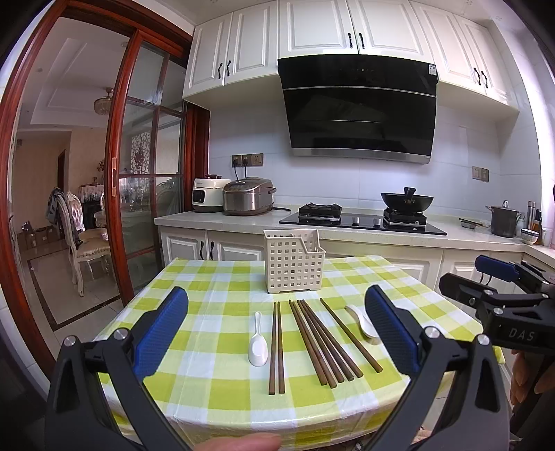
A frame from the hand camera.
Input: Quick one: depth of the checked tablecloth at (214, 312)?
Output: 42.9cm
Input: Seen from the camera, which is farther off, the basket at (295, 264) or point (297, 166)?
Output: point (297, 166)
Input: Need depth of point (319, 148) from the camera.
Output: 124.7cm
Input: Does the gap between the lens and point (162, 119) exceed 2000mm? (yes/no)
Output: no
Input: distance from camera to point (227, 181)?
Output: 137.9cm
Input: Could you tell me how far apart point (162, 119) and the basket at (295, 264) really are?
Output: 144.3cm
